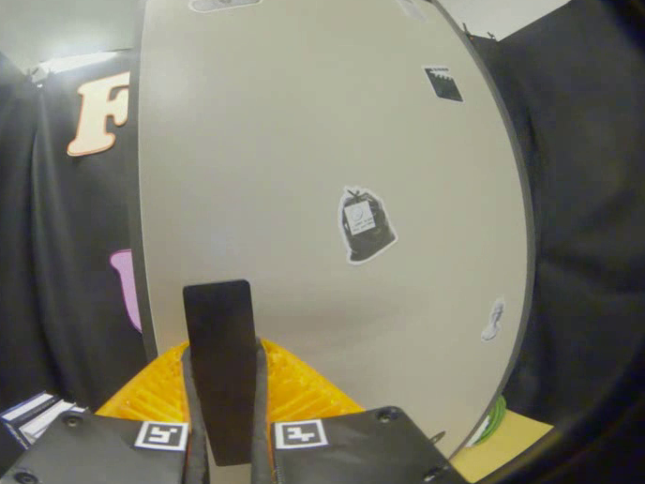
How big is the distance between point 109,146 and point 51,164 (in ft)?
0.645

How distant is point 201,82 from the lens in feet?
0.518

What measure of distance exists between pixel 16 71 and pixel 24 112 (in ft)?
0.539

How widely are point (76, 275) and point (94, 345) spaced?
231 mm

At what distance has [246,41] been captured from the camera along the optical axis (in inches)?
6.57

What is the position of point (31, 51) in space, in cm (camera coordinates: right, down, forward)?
(-198.3, -161.9, 100.6)

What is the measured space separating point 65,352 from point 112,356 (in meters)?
0.149

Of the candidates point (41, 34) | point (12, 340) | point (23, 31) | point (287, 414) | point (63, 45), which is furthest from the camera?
point (63, 45)

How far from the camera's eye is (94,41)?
4.345 feet

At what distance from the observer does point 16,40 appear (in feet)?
2.632

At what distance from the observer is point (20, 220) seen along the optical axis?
1.680 ft

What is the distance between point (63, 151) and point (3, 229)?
1.046 feet

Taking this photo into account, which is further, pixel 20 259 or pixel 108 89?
pixel 108 89

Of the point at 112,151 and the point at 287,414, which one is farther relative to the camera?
the point at 112,151

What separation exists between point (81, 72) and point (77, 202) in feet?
1.803

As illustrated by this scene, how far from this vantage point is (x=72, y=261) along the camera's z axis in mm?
602

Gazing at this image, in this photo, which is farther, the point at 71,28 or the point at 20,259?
the point at 71,28

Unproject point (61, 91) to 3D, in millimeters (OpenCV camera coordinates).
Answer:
(-794, -555, 594)

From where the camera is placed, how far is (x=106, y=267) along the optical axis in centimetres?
63.9

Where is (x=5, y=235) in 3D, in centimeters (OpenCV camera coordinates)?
(-76.4, 0.7, 45.3)

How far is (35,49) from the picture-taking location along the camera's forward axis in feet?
3.325

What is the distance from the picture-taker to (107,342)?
626 mm

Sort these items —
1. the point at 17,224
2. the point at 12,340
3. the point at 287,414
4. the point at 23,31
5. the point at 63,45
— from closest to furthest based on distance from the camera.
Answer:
the point at 287,414
the point at 12,340
the point at 17,224
the point at 23,31
the point at 63,45
